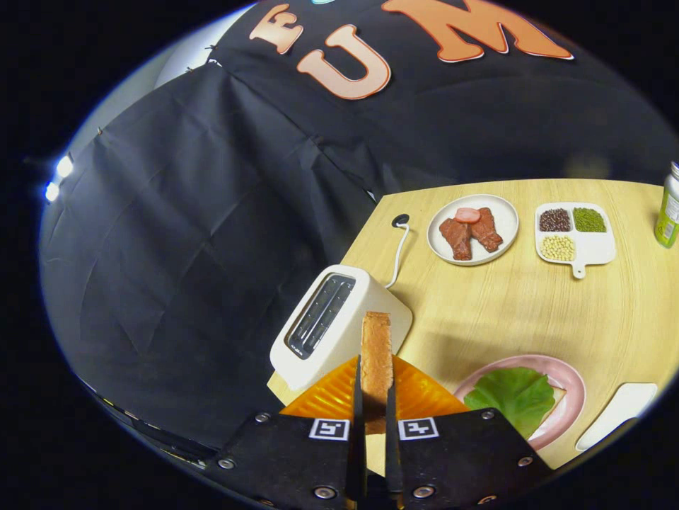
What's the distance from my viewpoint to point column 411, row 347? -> approximately 36.6 cm
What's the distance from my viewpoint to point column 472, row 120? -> approximately 46.7 cm
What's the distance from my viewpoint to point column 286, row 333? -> approximately 35.5 cm
